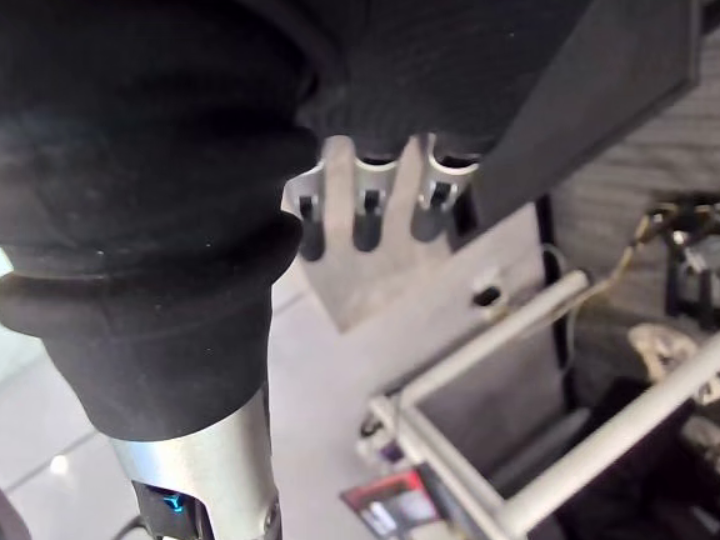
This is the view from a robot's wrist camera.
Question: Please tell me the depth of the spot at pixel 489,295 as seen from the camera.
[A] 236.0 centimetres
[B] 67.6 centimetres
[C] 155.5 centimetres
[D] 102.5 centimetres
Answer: D

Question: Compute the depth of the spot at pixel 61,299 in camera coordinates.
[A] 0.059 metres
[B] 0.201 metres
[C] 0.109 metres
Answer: A

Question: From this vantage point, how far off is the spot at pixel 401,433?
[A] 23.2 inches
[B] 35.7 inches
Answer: B

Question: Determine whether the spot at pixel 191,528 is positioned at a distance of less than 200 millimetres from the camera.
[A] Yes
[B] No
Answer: A

